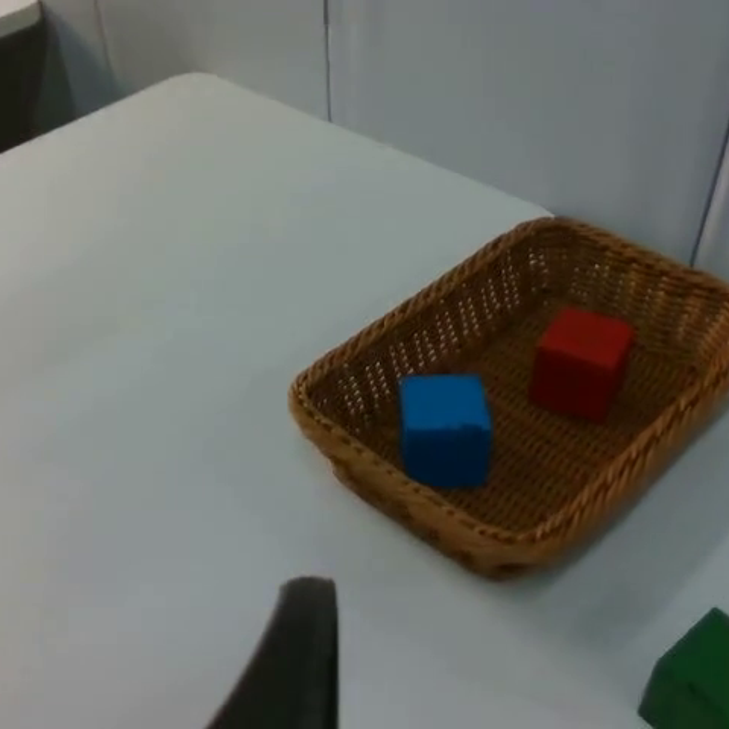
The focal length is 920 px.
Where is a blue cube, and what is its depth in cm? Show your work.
Position in the image: (448, 433)
Edges: (445, 375), (445, 488)
Span in pixels = 488 − 375 = 113 px
True span ≈ 6.9 cm
Depth = focal length × true span / span in pixels = 920 × 6.9 / 113 = 56.2 cm
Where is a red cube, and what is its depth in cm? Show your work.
Position in the image: (582, 350)
Edges: (567, 413), (593, 313)
Span in pixels = √((593 − 567)² + (413 − 313)²) = 103 px
True span ≈ 6.8 cm
Depth = focal length × true span / span in pixels = 920 × 6.8 / 103 = 60.7 cm
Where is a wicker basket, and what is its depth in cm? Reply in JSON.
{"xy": [562, 471], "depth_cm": 58.2}
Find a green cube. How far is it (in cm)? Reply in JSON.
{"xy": [722, 679], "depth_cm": 43.3}
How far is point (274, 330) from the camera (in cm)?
71.8
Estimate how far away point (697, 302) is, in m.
0.64
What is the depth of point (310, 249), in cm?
79.6
